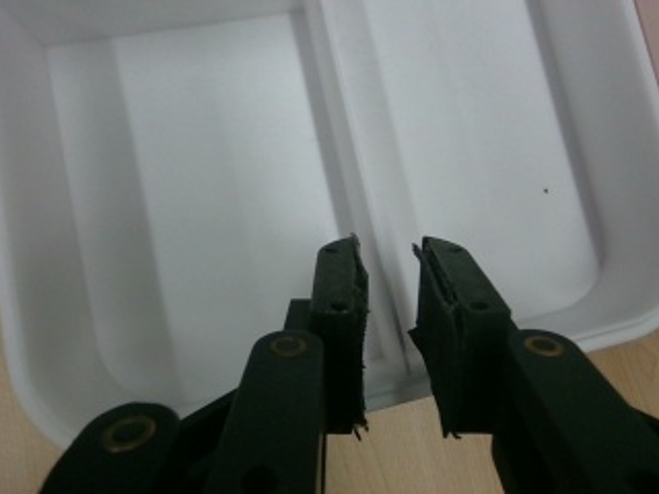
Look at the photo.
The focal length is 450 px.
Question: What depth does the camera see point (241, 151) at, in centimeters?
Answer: 12.8 centimeters.

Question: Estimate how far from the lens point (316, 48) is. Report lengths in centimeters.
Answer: 13.1 centimeters.

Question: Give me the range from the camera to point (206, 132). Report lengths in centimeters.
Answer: 12.8 centimeters.

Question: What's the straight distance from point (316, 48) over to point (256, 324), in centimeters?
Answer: 8.1 centimeters.

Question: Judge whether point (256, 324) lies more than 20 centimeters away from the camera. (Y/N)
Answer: N.

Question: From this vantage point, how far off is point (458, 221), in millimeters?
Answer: 127 millimeters.

